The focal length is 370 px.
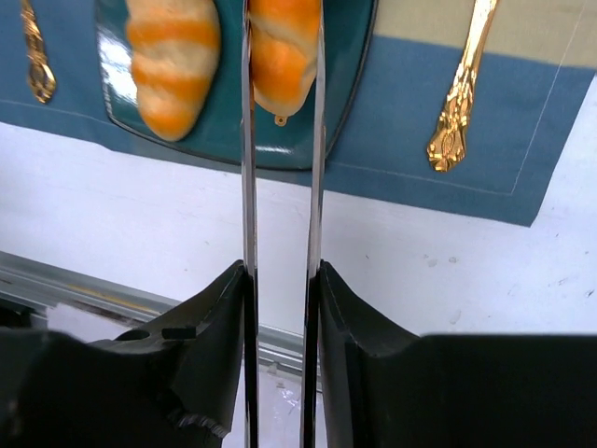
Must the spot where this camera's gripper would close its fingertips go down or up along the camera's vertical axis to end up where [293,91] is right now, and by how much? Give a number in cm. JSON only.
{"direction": "up", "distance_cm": 7.8}

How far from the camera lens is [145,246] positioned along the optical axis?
1.108ft

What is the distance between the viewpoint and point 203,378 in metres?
0.08

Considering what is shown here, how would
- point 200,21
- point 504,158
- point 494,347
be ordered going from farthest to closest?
point 504,158
point 200,21
point 494,347

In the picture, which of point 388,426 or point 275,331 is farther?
point 275,331

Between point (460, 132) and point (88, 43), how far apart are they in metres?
0.28

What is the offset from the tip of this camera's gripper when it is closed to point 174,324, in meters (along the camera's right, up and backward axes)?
(-0.022, -0.005, 0.066)

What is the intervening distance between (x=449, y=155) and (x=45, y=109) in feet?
1.08

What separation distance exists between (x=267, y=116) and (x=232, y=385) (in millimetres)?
190

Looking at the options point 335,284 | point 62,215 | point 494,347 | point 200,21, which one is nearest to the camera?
point 494,347

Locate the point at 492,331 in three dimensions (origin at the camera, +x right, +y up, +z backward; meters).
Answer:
(0.158, -0.083, -0.294)

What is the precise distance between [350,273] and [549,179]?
0.16m

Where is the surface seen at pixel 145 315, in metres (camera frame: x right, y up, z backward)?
(-0.155, -0.086, -0.368)

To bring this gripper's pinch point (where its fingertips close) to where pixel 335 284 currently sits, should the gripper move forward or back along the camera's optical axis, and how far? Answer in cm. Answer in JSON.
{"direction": "back", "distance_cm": 3.4}

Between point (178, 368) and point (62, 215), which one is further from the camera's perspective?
point (62, 215)

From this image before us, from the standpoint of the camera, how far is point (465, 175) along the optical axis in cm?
25.5

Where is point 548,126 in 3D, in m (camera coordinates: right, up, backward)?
(0.160, 0.066, -0.232)

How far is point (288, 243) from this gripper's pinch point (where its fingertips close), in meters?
0.15

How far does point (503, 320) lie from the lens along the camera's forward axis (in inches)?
11.38

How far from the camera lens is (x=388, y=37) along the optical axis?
0.23m

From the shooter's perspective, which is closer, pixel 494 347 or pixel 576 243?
pixel 494 347

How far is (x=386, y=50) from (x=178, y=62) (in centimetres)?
13.3

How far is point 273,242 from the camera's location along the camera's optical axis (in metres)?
0.31

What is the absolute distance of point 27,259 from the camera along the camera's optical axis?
37.6 centimetres

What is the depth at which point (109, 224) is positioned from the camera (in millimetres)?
337

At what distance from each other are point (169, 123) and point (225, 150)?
0.04m

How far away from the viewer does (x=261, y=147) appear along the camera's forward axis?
0.855 feet
